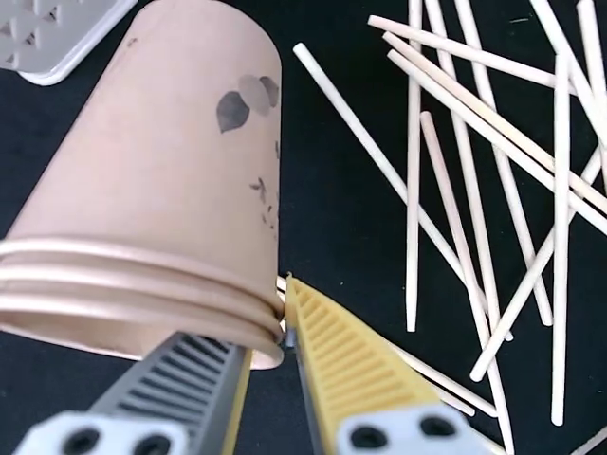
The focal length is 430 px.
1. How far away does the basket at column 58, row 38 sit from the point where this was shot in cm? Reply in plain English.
Roughly 21.7 centimetres from the viewpoint.
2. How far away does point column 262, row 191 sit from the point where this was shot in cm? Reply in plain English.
Roughly 12.6 centimetres from the viewpoint.
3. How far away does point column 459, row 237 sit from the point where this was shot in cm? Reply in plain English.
Roughly 22.5 centimetres from the viewpoint.
